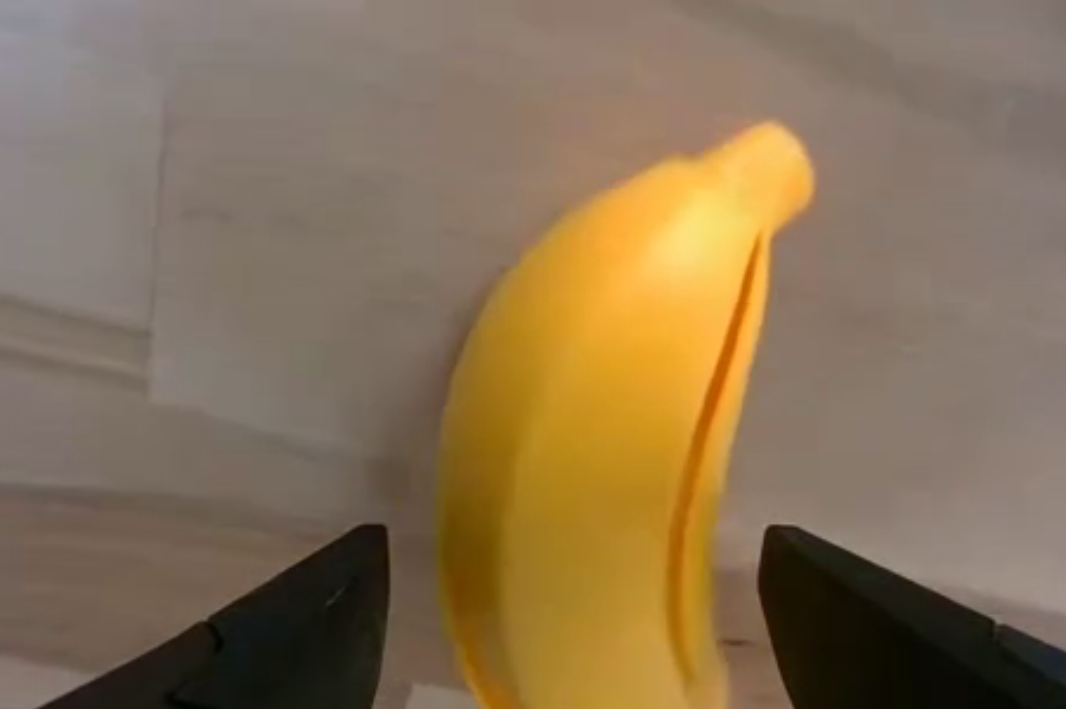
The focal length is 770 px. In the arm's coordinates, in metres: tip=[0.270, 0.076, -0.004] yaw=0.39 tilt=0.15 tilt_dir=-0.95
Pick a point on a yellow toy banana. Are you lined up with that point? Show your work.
Yellow toy banana: pixel (592, 414)
Spot straight below the gripper: (591, 565)
Gap right in the image: about -0.002 m
Gap up in the image: about 0.030 m
Image right, in the arm's axes = (cos(yaw), sin(yaw)) = (cos(0.39), sin(0.39)) = (0.925, 0.380)
Image up, in the arm's axes = (-sin(yaw), cos(yaw)) = (-0.380, 0.925)
Move = gap right * image right + gap up * image up = -0.002 * (0.925, 0.380) + 0.030 * (-0.380, 0.925) = (-0.013, 0.027) m
Target = tip + move = (0.270, 0.076) + (-0.013, 0.027) = (0.257, 0.103) m
Length of the move = sqrt((-0.013)^2 + 0.027^2) = 0.030 m
Lined up (within 0.02 m)? 0.030 >= 0.02, so no
